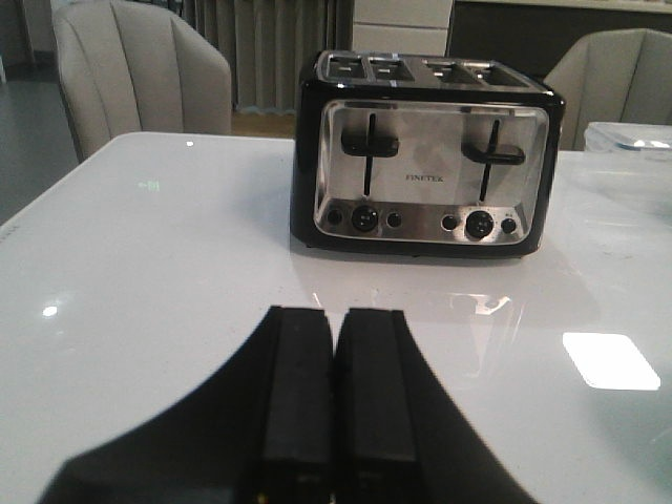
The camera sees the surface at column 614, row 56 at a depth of 159.4 cm.
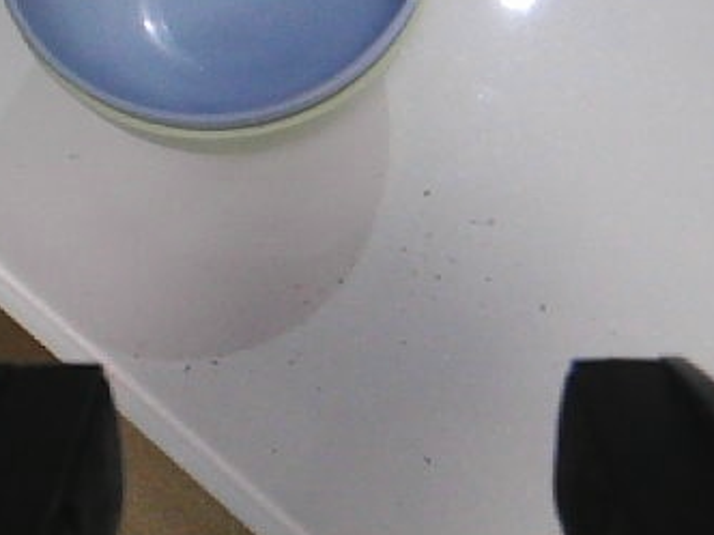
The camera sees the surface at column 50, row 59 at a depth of 29.8 cm.
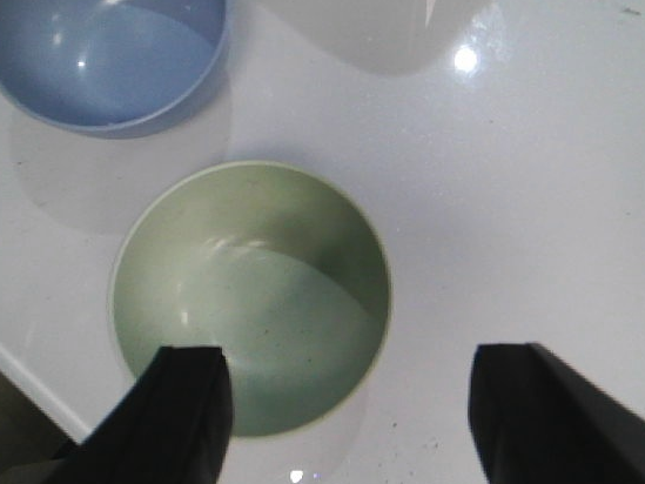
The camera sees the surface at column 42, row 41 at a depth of 35.2 cm.
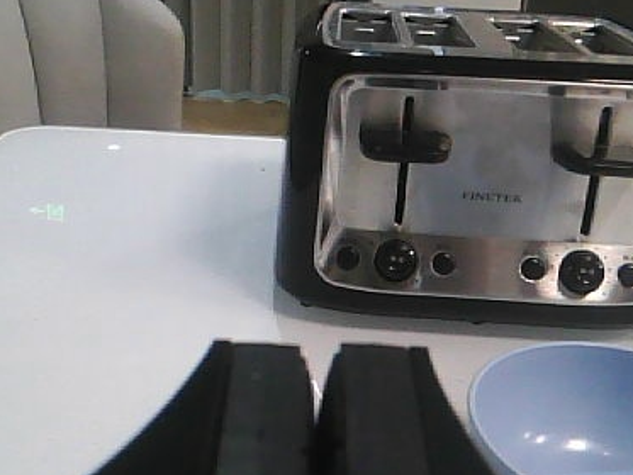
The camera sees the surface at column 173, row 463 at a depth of 8.7 cm.
